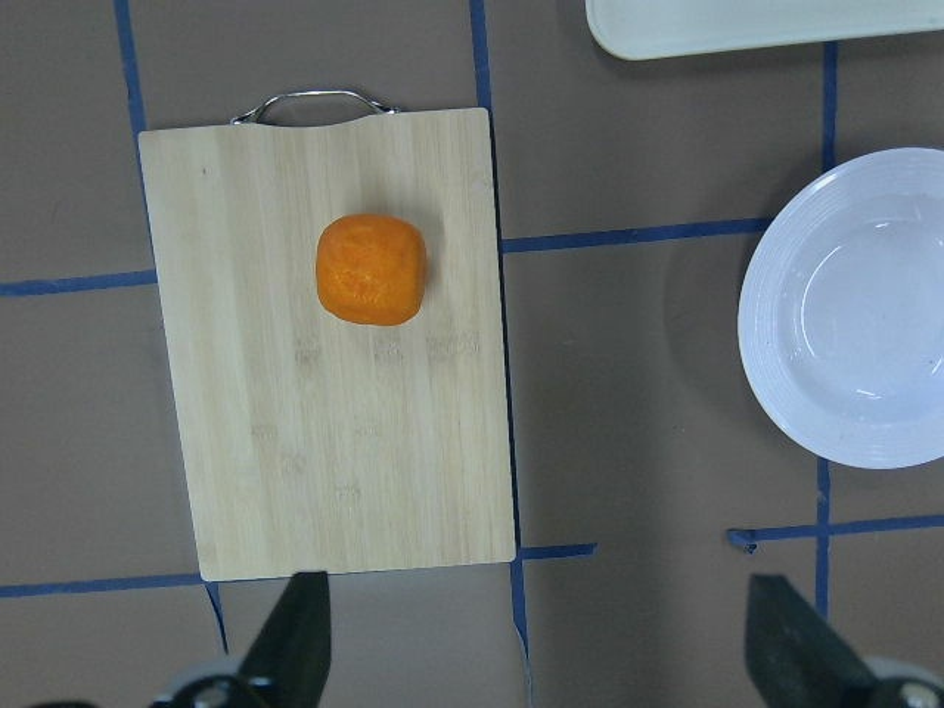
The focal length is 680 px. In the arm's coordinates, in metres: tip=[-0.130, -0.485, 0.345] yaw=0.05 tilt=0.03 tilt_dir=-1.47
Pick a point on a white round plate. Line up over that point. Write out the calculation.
White round plate: pixel (841, 316)
Where the gripper would land: (495, 369)
Gap right in the image ≈ 0.253 m
Gap up in the image ≈ 0.034 m
Image right, in the arm's axes = (cos(yaw), sin(yaw)) = (cos(0.05), sin(0.05)) = (0.999, 0.050)
Image up, in the arm's axes = (-sin(yaw), cos(yaw)) = (-0.050, 0.999)
Move = gap right × image right + gap up × image up = 0.253 × (0.999, 0.050) + 0.034 × (-0.050, 0.999) = (0.251, 0.047) m
New position = tip + move = (-0.130, -0.485) + (0.251, 0.047) = (0.121, -0.438) m
Length of the move = √(0.251² + 0.047²) = 0.255 m
Lined up before the move (within 0.02 m)? 0.255 ≥ 0.02, so no
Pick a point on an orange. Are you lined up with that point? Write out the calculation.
Orange: pixel (372, 254)
Where the gripper would land: (495, 369)
Gap right in the image ≈ -0.076 m
Gap up in the image ≈ 0.085 m
Image right, in the arm's axes = (cos(yaw), sin(yaw)) = (cos(0.05), sin(0.05)) = (0.999, 0.050)
Image up, in the arm's axes = (-sin(yaw), cos(yaw)) = (-0.050, 0.999)
Move = gap right × image right + gap up × image up = -0.076 × (0.999, 0.050) + 0.085 × (-0.050, 0.999) = (-0.080, 0.081) m
New position = tip + move = (-0.130, -0.485) + (-0.080, 0.081) = (-0.210, -0.404) m
Length of the move = √((-0.080)² + 0.081²) = 0.114 m
Lined up (within 0.02 m)? 0.114 ≥ 0.02, so no
